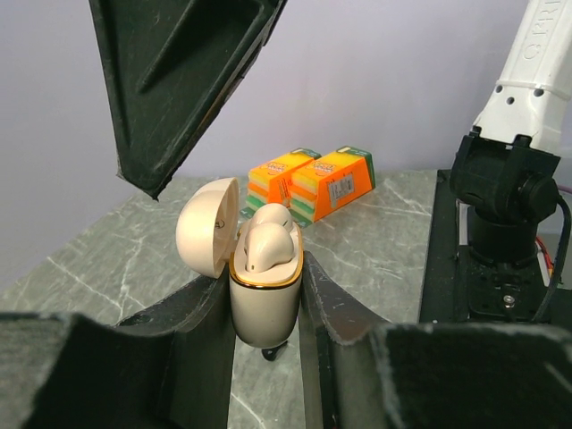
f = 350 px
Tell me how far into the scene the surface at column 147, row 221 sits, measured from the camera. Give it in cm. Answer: Looks like 72.8 cm.
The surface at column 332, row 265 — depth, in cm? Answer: I'd estimate 47.5 cm.
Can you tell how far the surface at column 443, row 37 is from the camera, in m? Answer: 0.552 m from the camera.
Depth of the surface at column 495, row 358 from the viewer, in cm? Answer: Somewhere near 3.2 cm.
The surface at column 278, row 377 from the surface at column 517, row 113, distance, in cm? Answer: Close to 33.8 cm.
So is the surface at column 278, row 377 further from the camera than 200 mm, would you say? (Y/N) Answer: Y.
